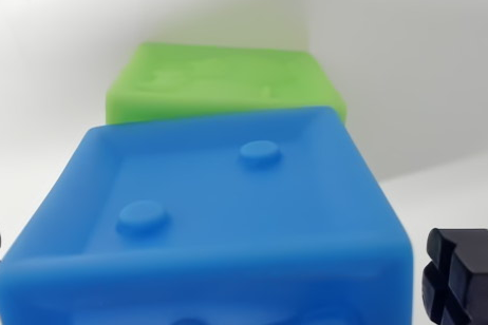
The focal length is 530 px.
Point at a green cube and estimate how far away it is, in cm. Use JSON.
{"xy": [170, 80], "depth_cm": 13.0}
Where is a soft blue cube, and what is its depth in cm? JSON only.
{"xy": [243, 231], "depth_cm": 7.5}
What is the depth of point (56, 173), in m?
0.18
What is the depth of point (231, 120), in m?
0.11
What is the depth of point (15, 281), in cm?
7.0
